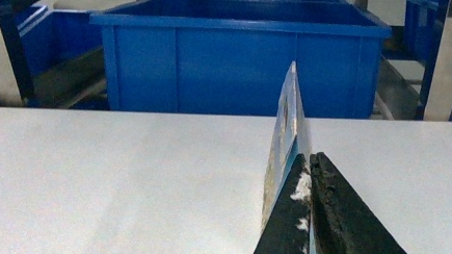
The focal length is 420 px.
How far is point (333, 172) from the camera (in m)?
0.092
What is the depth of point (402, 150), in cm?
54.9
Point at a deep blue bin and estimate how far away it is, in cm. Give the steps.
Pixel: (182, 54)
Opposite edges: (105, 48), (379, 56)
Apparent span = sqrt((379 - 105)**2 + (56 - 48)**2) = 274 px
Physical span ~ 43.0 cm
Depth = focal length * physical span / apparent span = 420 * 43.0 / 274 = 65.9 cm
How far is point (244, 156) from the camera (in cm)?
53.2
